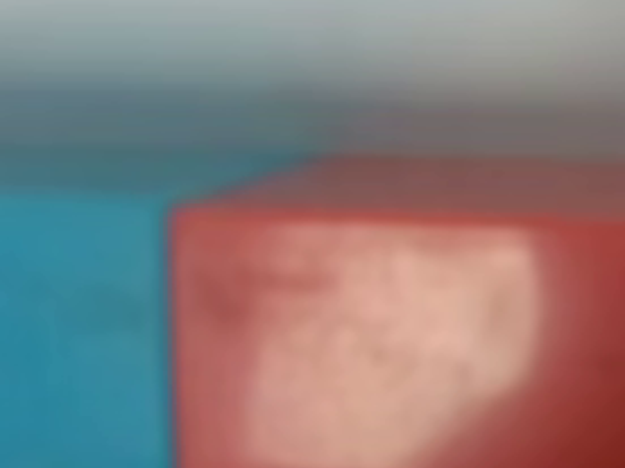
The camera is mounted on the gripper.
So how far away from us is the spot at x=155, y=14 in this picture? around 13.5 centimeters
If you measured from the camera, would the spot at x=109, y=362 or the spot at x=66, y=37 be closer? the spot at x=109, y=362
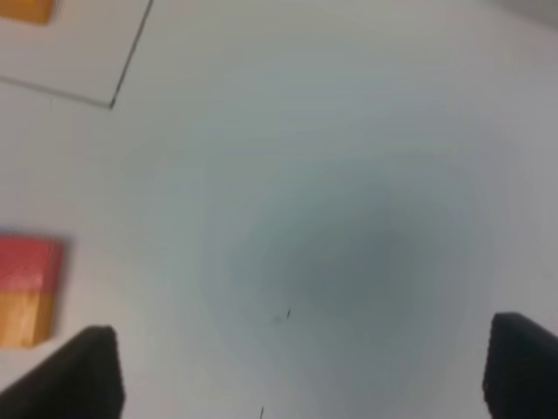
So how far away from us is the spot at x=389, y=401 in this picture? around 44.4 centimeters
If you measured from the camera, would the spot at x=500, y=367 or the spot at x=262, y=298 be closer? the spot at x=500, y=367
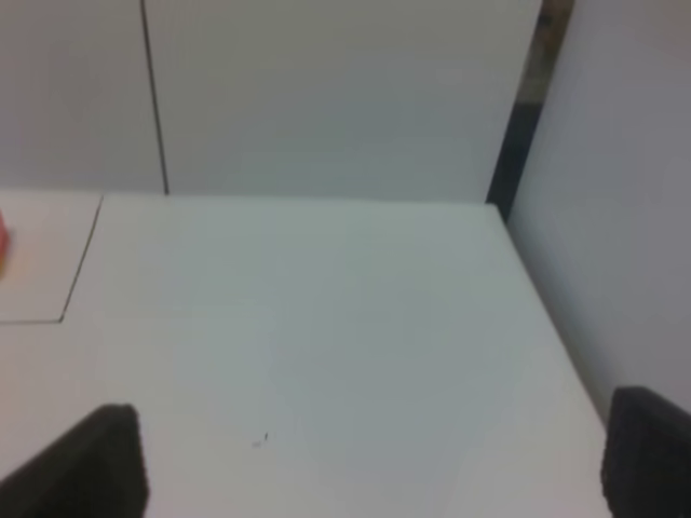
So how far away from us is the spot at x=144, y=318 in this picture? around 61.9 centimeters
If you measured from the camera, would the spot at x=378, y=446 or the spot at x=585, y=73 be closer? the spot at x=378, y=446
